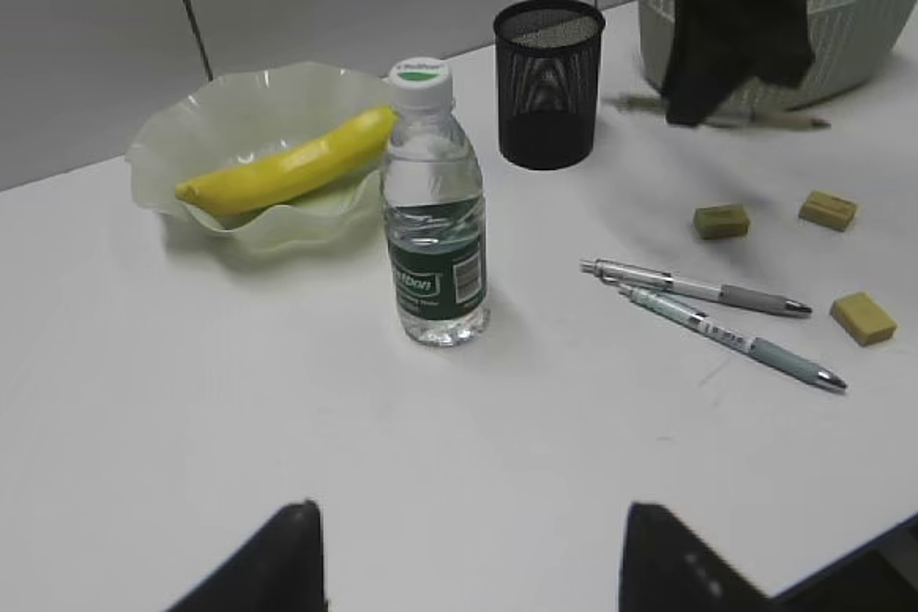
**Moving the yellow eraser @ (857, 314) which way, right or left, would make it more off-centre in the picture?**
right

**If you packed items into a bag while scanning the picture left to right, would the yellow eraser go in after the bottle @ (432, 193)?**
yes

